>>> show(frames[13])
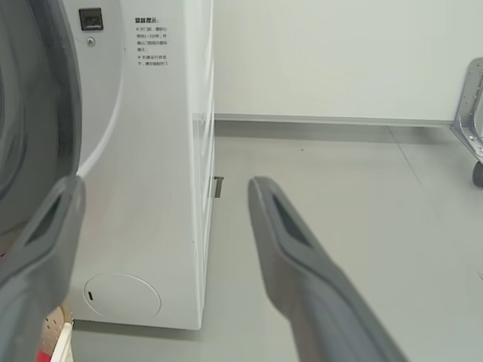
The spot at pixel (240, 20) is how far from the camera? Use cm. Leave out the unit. 91.0
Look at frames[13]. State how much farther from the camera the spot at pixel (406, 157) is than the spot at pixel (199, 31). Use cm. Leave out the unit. 65.6
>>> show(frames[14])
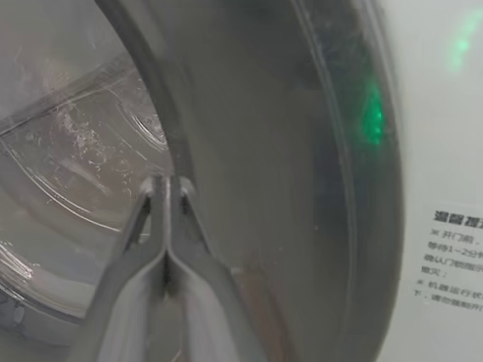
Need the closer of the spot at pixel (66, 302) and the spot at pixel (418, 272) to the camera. spot at pixel (418, 272)
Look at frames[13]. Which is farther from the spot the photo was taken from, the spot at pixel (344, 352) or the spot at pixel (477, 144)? spot at pixel (477, 144)
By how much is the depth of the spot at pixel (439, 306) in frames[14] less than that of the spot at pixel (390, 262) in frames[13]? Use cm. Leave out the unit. 61.3
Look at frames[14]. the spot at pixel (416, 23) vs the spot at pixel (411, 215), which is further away spot at pixel (411, 215)
